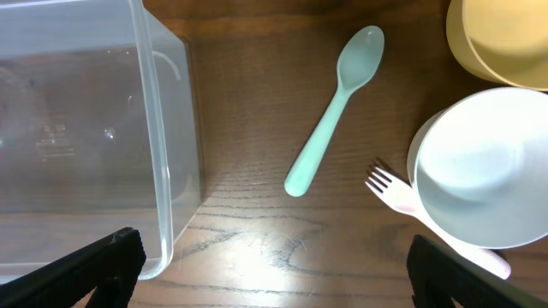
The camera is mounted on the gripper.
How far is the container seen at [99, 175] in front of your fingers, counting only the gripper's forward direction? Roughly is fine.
around 17 centimeters
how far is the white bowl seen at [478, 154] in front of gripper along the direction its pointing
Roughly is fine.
around 15 centimeters
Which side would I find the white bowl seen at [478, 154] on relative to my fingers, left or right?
right
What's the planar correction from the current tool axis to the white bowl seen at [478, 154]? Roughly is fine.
right by 18 centimeters, down by 3 centimeters
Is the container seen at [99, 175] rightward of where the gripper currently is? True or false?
false
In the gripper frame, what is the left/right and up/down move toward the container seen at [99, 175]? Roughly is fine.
left by 17 centimeters, down by 7 centimeters
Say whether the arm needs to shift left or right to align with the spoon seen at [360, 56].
right
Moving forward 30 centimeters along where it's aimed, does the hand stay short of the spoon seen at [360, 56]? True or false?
false
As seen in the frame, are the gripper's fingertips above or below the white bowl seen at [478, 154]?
below
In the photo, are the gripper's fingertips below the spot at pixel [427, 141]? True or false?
true
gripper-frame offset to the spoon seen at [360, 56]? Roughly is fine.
right by 7 centimeters, up by 5 centimeters, forward by 17 centimeters
